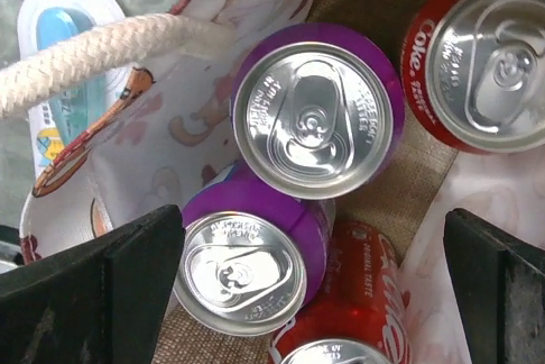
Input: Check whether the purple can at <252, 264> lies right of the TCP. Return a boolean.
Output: False
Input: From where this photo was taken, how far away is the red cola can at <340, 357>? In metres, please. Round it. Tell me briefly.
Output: 0.18 meters, roughly.
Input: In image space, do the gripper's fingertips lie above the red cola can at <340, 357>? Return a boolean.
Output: True.
